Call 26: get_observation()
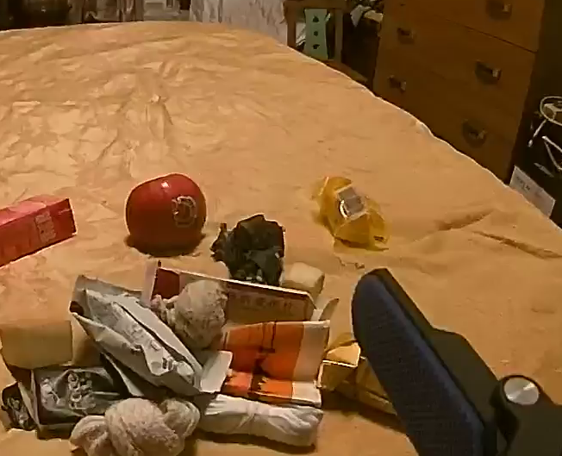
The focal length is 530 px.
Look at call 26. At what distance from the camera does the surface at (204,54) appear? Estimated at 44.9 in.
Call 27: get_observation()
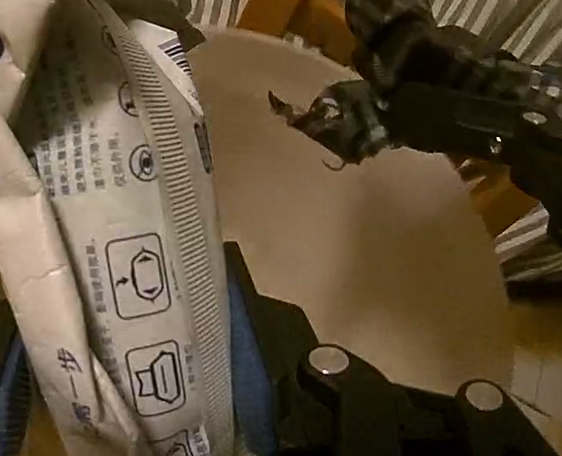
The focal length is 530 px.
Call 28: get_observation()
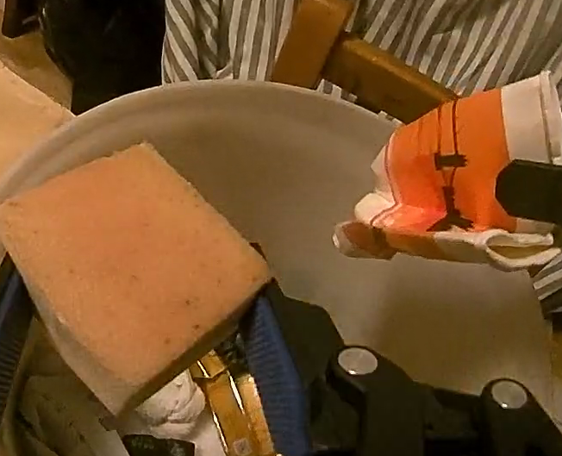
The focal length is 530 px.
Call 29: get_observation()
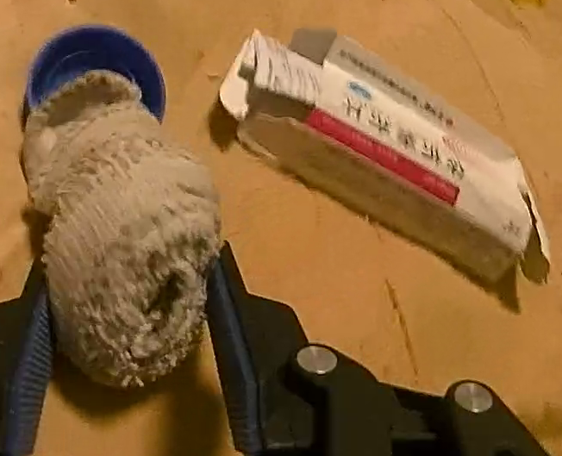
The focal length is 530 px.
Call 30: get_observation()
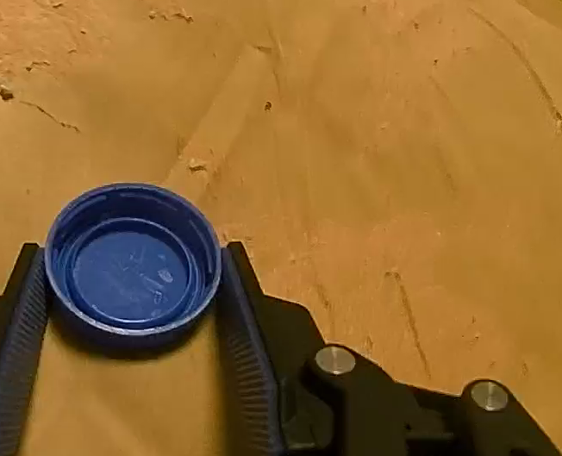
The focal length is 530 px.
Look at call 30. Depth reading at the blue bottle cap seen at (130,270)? I'd estimate 4.4 in.
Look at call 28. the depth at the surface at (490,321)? It's 10.3 in away.
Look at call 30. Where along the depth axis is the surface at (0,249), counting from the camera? Somewhere near 4.0 in.
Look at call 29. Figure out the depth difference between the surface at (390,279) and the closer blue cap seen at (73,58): Approximately 1.3 in.
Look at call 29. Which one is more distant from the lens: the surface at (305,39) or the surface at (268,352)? the surface at (305,39)
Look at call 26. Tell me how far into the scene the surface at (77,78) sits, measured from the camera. Its depth is about 36.5 in.
